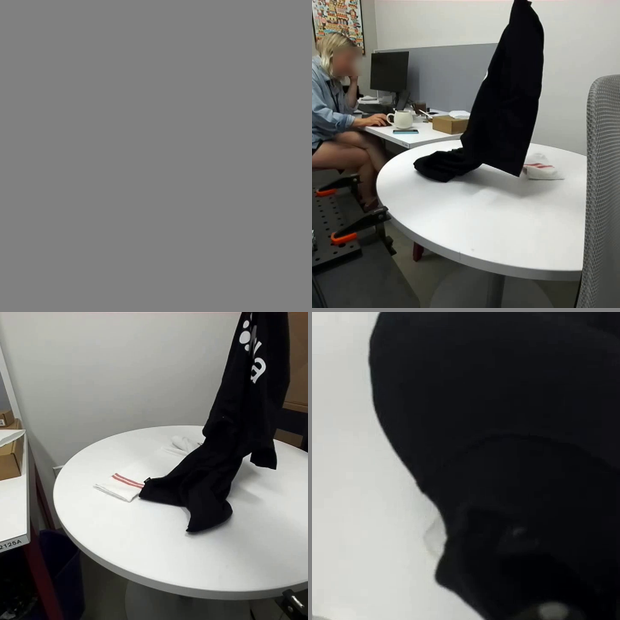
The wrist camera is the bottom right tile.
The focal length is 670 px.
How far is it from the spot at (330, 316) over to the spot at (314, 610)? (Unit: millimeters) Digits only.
307
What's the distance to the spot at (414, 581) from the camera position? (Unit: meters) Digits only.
0.701
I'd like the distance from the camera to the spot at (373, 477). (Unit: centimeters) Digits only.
67.2
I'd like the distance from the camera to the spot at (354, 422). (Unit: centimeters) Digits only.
65.7
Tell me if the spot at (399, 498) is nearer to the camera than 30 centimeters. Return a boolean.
false
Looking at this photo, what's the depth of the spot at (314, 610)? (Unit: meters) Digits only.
0.725
